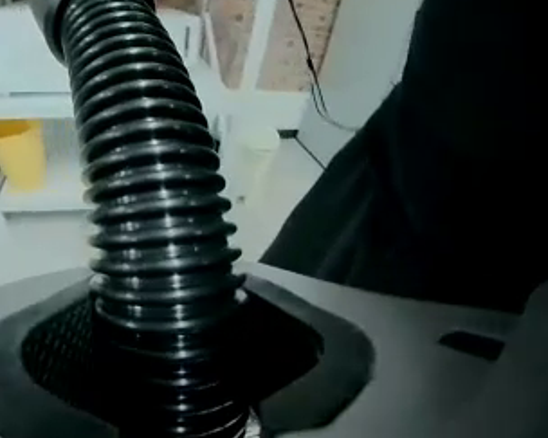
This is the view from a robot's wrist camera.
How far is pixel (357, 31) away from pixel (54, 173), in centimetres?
roughly 175.1 centimetres
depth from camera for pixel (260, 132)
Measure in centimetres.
roughly 127.6 centimetres
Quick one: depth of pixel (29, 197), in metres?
roughly 0.777 metres
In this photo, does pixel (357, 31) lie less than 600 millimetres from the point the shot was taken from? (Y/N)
N
